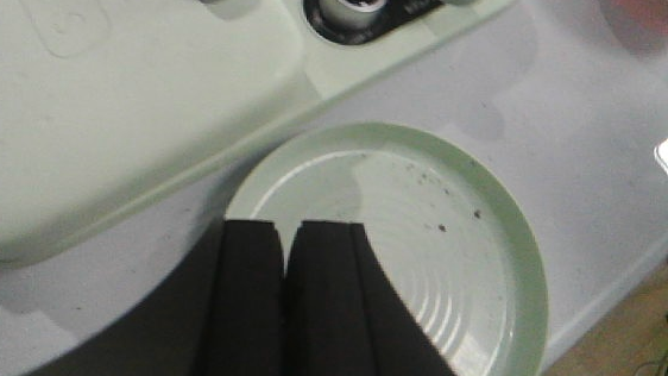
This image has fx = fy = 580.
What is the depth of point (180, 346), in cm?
7.4
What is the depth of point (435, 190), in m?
0.352
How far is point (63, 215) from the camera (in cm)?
22.8
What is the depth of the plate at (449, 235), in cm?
31.3
